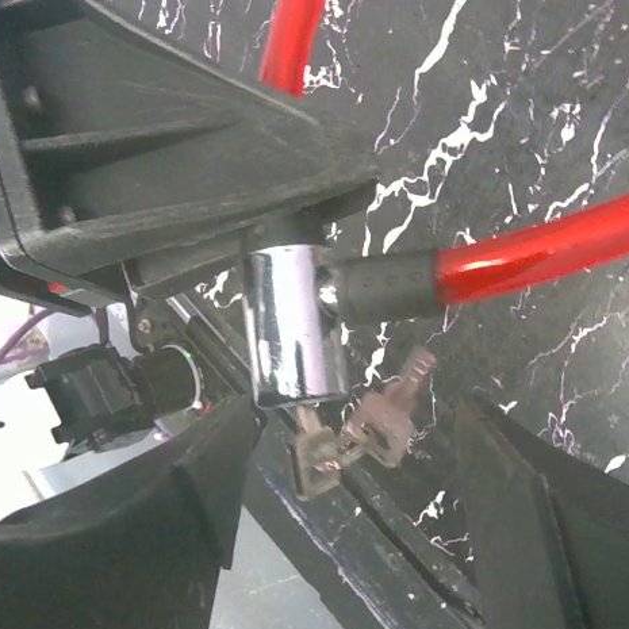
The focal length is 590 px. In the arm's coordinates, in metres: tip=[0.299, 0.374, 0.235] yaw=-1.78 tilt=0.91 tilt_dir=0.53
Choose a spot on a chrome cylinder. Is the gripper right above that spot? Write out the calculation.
Chrome cylinder: at (291, 328)
Spot straight below the gripper: (331, 400)
Gap right in the picture ≈ -0.008 m
Gap up in the picture ≈ 0.019 m
Picture right, in the arm's axes = (cos(yaw), sin(yaw)) = (cos(-1.78), sin(-1.78)) = (-0.208, -0.978)
Picture up, in the arm's axes = (-sin(yaw), cos(yaw)) = (0.978, -0.208)
Move = gap right · picture right + gap up · picture up = -0.008 · (-0.208, -0.978) + 0.019 · (0.978, -0.208) = (0.020, 0.004) m
Target = tip + move = (0.299, 0.374) + (0.020, 0.004) = (0.319, 0.378) m
Distance to move = √(0.020² + 0.004²) = 0.02040 m
Lined up (within 0.02 m)? 0.02040 ≥ 0.02, so no
